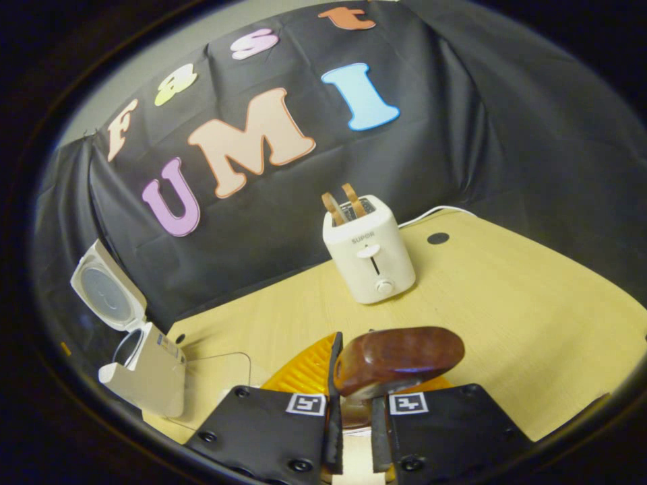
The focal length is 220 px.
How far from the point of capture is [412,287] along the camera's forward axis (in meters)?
0.360

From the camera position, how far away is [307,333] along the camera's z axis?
14.75 inches

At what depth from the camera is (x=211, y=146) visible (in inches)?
22.99

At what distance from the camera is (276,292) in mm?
577

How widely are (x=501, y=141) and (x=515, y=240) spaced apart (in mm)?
459

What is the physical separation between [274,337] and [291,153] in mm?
559

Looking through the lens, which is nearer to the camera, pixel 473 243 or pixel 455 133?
pixel 473 243

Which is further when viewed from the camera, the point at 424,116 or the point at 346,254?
the point at 424,116

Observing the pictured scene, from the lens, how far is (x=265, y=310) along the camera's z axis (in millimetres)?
518

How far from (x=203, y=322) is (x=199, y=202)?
45.3 cm

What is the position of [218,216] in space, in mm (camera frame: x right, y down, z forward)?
(-361, -100, 676)

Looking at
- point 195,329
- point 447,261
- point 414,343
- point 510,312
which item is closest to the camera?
point 414,343

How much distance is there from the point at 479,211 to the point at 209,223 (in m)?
0.921

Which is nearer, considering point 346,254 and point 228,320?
point 346,254

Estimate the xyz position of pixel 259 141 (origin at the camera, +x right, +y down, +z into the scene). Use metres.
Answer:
(-0.210, -0.355, 0.589)

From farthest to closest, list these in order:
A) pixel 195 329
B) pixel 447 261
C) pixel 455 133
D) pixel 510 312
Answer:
1. pixel 195 329
2. pixel 455 133
3. pixel 447 261
4. pixel 510 312

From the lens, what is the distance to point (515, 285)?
0.234 metres

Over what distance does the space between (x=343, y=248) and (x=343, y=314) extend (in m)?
0.154

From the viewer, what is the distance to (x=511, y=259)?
0.931ft

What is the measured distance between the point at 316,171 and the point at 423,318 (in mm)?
529

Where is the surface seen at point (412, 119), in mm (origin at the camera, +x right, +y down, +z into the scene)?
(249, -425, 511)

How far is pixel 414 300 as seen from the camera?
0.330m

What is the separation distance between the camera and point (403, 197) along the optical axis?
595mm
